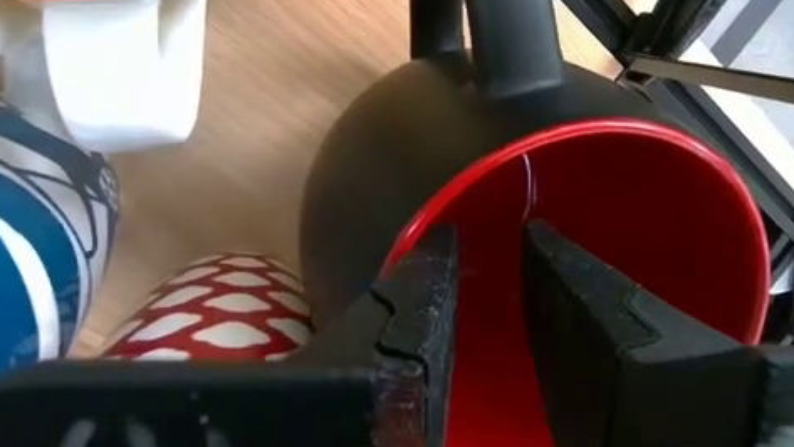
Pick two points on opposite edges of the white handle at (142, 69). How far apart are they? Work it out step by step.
True span ≈ 2.6 cm
Endpoints: (50, 80), (202, 63)
Span in pixels = √((202 - 50)² + (80 - 63)²) = 153 px
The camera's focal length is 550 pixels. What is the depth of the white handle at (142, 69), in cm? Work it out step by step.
Distance = focal length · true span / span in pixels = 550 · 2.6 / 153 = 9.3 cm
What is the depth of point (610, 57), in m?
0.215
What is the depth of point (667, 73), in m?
0.191
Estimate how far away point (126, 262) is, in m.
0.184
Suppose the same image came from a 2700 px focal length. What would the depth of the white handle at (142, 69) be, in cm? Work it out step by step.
Distance = focal length · true span / span in pixels = 2700 · 2.6 / 153 = 45.9 cm
